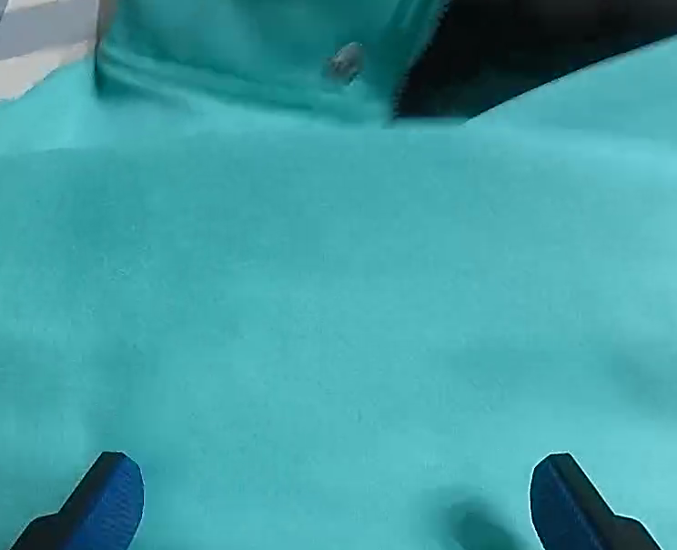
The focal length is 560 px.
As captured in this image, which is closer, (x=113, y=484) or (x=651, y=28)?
(x=113, y=484)

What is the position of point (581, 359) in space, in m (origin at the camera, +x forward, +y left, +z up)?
(0.152, -0.070, -0.024)

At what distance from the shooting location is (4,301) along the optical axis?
142 mm

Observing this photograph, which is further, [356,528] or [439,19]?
[439,19]

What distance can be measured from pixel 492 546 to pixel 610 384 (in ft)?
0.20

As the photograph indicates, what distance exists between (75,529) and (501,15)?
233 millimetres

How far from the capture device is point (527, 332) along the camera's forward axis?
155 millimetres

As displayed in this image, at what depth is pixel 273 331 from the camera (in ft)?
0.49

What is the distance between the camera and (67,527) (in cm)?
8.1

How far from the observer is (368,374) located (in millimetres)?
145

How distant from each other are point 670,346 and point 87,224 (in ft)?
0.60

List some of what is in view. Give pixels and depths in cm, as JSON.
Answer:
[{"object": "turquoise zip jacket", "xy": [318, 312], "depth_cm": 15.2}]

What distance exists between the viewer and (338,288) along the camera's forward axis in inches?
6.13

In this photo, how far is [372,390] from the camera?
143 millimetres

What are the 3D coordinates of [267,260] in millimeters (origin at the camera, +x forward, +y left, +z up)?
(157, 20, 4)

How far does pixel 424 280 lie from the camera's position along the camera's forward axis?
0.522 ft

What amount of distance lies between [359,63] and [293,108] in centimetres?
3.3

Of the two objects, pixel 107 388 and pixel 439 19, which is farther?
pixel 439 19
